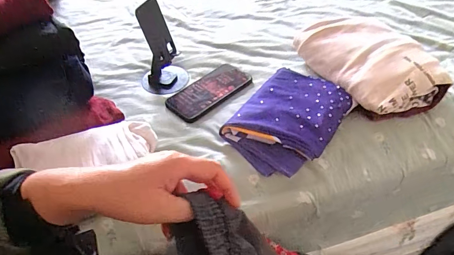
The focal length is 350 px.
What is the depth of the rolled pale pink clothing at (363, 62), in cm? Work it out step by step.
Edge pixels: (321, 21), (428, 109)
Real size parallel to the image plane ~ 25.0 cm
Size in the image = sqrt((428 - 321)**2 + (109 - 21)**2) = 139 px
Distance from the camera = focal length * real size / size in the image = 350 * 25.0 / 139 = 62.9 cm
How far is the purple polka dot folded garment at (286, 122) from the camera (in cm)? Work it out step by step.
Edge pixels: (339, 86), (255, 170)
Real size parallel to the image plane ~ 19.6 cm
Size in the image = sqrt((339 - 255)**2 + (170 - 86)**2) = 119 px
Distance from the camera = focal length * real size / size in the image = 350 * 19.6 / 119 = 57.6 cm
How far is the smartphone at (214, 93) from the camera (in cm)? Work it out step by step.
Edge pixels: (174, 114), (242, 70)
Real size parallel to the image plane ~ 15.1 cm
Size in the image = sqrt((242 - 174)**2 + (114 - 70)**2) = 81 px
Distance from the camera = focal length * real size / size in the image = 350 * 15.1 / 81 = 65.2 cm
